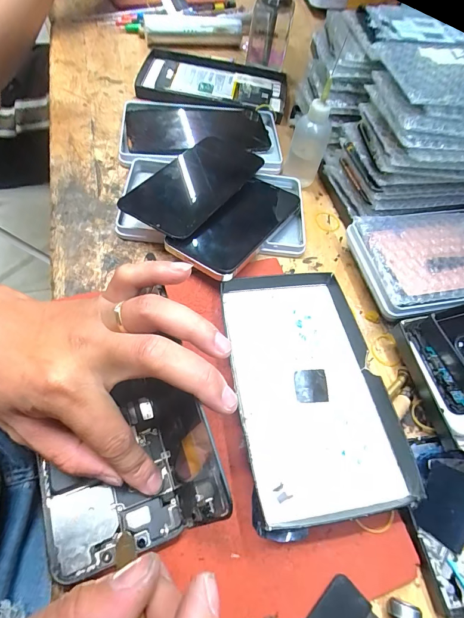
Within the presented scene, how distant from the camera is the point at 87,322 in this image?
19.3 centimetres

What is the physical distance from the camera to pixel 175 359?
0.163m

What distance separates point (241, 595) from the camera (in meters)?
0.194

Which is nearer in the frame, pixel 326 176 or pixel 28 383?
pixel 28 383

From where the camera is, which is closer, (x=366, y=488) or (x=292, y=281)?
(x=366, y=488)

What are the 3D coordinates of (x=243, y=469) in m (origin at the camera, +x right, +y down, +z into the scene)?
(0.008, 0.110, 0.229)

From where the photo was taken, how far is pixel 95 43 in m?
0.463

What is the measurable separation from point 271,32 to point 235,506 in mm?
503

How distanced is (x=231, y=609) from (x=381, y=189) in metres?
0.328

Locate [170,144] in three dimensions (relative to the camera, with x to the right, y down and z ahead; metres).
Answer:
(-0.068, -0.184, 0.373)

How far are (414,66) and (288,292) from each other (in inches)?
7.64

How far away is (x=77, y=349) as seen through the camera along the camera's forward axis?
18.1 cm

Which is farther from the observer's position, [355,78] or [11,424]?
[355,78]

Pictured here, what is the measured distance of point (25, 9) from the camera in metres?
0.470

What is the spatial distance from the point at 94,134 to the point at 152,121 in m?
0.067

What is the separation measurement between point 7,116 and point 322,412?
66.7cm

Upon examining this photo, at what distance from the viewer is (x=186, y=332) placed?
0.588 feet

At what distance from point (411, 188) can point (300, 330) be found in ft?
0.534

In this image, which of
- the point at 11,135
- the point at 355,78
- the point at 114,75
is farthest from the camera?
the point at 11,135

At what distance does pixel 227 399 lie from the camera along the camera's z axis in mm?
172

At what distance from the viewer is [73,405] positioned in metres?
0.172

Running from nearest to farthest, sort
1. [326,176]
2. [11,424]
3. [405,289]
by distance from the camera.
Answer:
[11,424]
[405,289]
[326,176]

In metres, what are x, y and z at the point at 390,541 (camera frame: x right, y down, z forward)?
(0.102, 0.149, 0.214)
